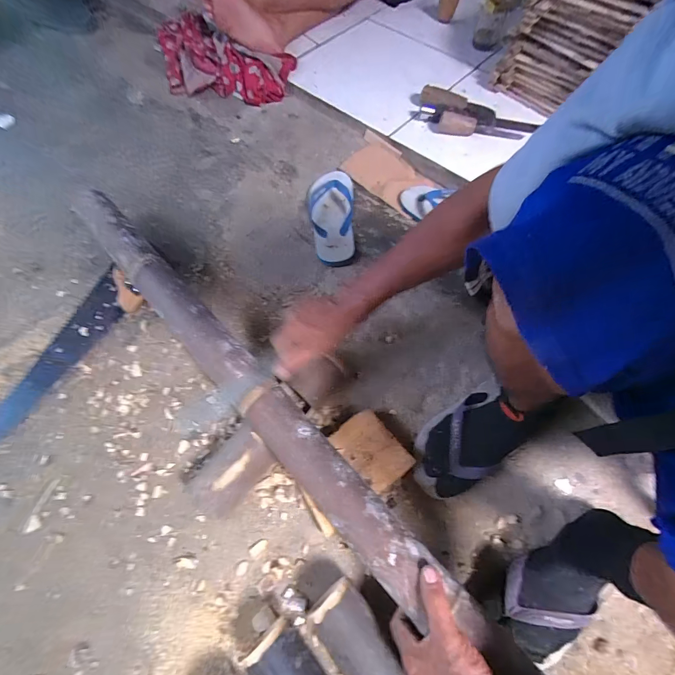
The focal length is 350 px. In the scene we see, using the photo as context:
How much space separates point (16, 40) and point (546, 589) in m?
1.78

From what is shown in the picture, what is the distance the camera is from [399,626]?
1.356 ft

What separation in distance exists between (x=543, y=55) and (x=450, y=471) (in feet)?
3.02

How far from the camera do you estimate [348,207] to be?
781 mm

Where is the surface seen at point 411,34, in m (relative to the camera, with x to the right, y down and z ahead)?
(0.209, -0.859, 0.981)

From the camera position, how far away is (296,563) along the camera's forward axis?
1.645 feet

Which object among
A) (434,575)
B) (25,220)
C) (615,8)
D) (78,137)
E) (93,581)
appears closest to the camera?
(434,575)

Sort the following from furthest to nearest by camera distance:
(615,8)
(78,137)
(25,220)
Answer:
(78,137)
(25,220)
(615,8)

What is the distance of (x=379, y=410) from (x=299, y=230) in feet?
1.43

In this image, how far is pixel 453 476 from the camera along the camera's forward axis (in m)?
0.53

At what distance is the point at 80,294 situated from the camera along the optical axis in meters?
0.70

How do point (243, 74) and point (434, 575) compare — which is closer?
point (434, 575)

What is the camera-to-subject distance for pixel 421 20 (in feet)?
3.28

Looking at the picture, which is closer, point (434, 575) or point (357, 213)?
point (434, 575)

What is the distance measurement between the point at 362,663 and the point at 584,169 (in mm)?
535

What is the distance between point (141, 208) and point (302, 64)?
1.869ft

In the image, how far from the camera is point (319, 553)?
1.663 ft

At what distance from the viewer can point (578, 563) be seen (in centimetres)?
43.7

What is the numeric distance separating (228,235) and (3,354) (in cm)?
46.9

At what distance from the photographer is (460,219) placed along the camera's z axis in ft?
1.29

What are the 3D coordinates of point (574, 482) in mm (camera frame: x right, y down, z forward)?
(378, 231, 551)

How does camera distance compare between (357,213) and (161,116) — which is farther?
(161,116)

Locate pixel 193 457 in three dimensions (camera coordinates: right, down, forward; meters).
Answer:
(-0.238, 0.198, 0.569)
